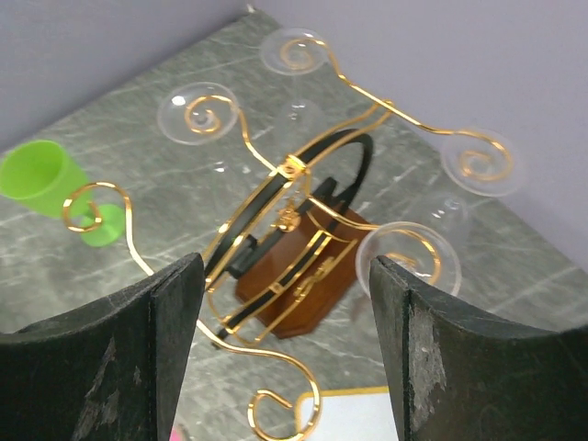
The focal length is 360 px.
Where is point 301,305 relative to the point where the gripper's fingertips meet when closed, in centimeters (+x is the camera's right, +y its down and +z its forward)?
(0.4, 10.4, 35.0)

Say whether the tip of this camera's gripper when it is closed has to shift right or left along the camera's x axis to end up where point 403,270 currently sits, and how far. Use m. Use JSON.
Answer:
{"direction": "right", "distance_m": 0.038}

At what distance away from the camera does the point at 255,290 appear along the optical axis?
50.9 centimetres

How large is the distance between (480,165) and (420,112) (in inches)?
12.82

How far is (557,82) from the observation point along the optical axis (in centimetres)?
39.2

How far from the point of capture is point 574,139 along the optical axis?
41.5cm

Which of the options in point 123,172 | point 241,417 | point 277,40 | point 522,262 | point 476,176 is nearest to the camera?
point 476,176

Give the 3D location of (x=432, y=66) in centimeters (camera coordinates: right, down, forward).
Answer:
(18.9, -21.8, 51.7)

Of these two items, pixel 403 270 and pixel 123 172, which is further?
pixel 123 172

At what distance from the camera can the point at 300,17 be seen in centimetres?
69.9

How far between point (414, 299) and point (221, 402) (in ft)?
1.46

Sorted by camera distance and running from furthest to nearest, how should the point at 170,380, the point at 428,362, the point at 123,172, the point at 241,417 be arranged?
the point at 123,172, the point at 241,417, the point at 170,380, the point at 428,362

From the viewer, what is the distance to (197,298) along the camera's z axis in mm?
137

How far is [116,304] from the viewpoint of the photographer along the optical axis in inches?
3.46

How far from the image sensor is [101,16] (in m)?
0.63

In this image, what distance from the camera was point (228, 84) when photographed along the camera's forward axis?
27.44 inches

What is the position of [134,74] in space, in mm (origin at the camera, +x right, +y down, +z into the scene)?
(-347, -298, 746)

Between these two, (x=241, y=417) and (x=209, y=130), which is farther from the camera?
(x=241, y=417)

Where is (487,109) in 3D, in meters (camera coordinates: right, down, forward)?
(0.253, -0.147, 0.486)

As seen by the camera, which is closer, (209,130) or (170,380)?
(170,380)

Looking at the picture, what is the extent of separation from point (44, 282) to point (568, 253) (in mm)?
783

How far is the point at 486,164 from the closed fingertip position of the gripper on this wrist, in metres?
0.23

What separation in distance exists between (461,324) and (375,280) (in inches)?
2.64

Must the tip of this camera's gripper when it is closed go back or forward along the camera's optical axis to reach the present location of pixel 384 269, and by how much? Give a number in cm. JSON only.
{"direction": "back", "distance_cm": 1.9}

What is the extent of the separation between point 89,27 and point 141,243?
0.40 m

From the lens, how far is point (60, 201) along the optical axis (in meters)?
0.44

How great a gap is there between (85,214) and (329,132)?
16.11 inches
